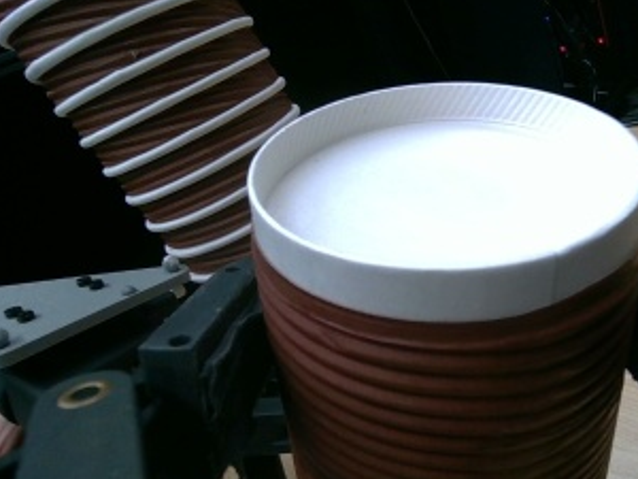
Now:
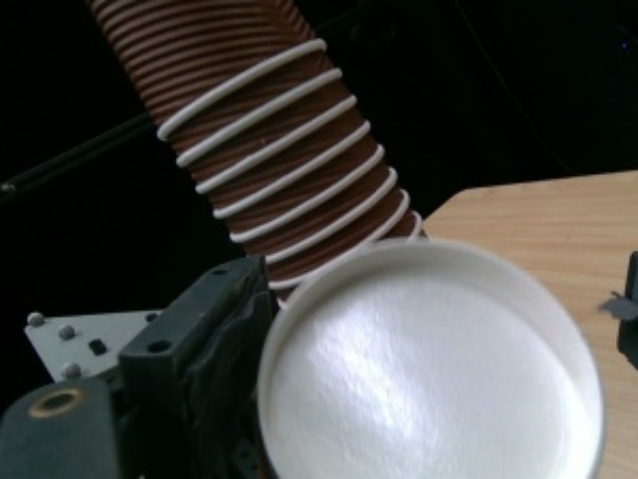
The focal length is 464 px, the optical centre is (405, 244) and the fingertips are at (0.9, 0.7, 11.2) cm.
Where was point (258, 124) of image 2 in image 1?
[127, 31]
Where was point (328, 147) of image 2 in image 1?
[216, 69]
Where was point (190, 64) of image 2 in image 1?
out of view
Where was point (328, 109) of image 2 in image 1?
[216, 25]
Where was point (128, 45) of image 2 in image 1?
out of view
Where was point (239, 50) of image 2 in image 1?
out of view
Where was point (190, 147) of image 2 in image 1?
[41, 54]
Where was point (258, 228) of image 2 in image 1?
[131, 159]
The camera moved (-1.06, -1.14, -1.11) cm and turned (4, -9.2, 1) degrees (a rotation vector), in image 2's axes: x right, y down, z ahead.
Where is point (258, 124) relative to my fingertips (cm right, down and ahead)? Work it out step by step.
In image 1: (127, 31)
Lens distortion: small
Corrected for the turn = (127, 31) rotated by (-4, 9.2, -1) degrees = (223, 87)
Disparity in y = 87 − 124 = -37 px
Pixels from centre = 87 − 244 = -157 px
Depth = (focal length × move down − pixels from centre × move ahead) / disparity = (464 × (-1.14) − (-157) × (-1.11)) / (-37) = (-528.96 − 174.27) / (-37) = -703.23 / (-37) = 19.0 cm
Right of the camera = (x − centre x) × depth / focal length = (258 − 405) × 19.0 / 464 = -6.0 cm
Down from the camera = (y − centre y) × depth / focal length = (124 − 244) × 19.0 / 464 = -4.9 cm
Offset = (right, down, depth) − fingertips = (-6.0, -4.9, 19.0) − (0.9, 0.7, 11.2) = (-6.9, -5.6, 7.8) cm
Would closing now pinch that exact spot? no
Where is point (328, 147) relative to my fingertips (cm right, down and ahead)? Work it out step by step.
In image 1: (216, 69)
Lens distortion: small
Corrected for the turn = (216, 69) rotated by (-4, 9.2, -1) degrees = (299, 115)
Disparity in y = 115 − 147 = -32 px
Pixels from centre = 115 − 244 = -129 px
Depth = (focal length × move down − pixels from centre × move ahead) / disparity = (464 × (-1.14) − (-129) × (-1.11)) / (-32) = (-528.96 − 143.19) / (-32) = -672.15 / (-32) = 21.0 cm
Right of the camera = (x − centre x) × depth / focal length = (328 − 405) × 21.0 / 464 = -3.5 cm
Down from the camera = (y − centre y) × depth / focal length = (147 − 244) × 21.0 / 464 = -4.4 cm
Offset = (right, down, depth) − fingertips = (-3.5, -4.4, 21.0) − (0.9, 0.7, 11.2) = (-4.4, -5.1, 9.8) cm
Would closing now pinch that exact spot? no
